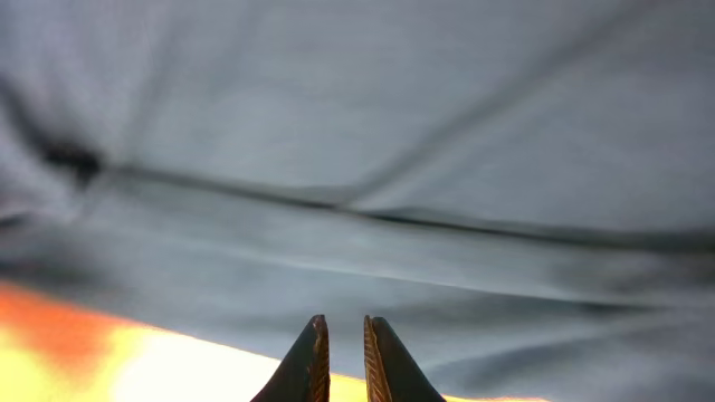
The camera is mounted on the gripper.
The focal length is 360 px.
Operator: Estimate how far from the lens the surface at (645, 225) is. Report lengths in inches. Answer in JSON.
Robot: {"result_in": 7.8}
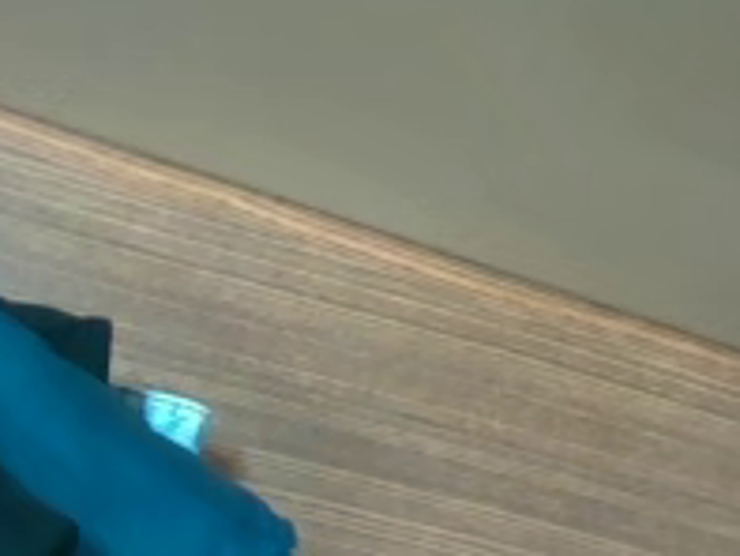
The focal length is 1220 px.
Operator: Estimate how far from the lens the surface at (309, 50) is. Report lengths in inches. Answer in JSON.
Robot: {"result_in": 16.7}
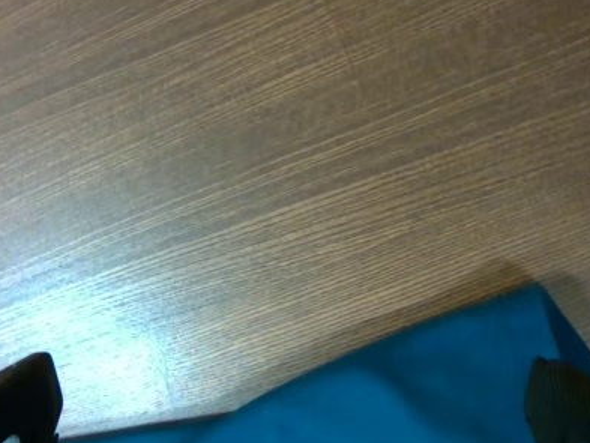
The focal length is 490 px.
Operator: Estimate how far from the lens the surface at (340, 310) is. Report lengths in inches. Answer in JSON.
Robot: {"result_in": 10.6}
